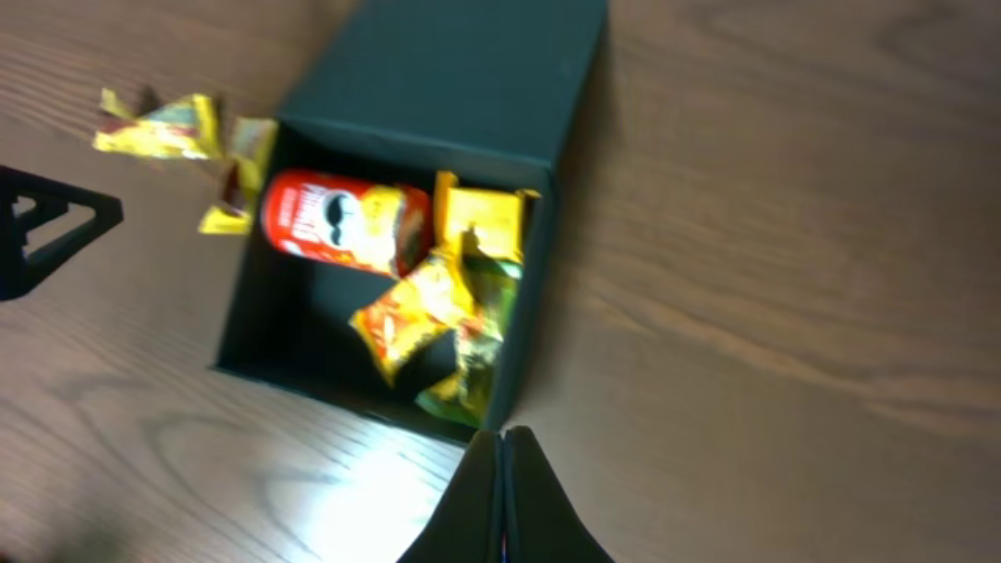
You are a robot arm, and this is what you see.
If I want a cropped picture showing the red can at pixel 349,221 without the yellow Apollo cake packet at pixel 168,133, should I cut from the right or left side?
left

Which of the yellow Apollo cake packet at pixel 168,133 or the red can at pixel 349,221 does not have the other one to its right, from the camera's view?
the red can

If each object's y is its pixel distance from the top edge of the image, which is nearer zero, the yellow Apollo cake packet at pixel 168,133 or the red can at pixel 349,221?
the yellow Apollo cake packet

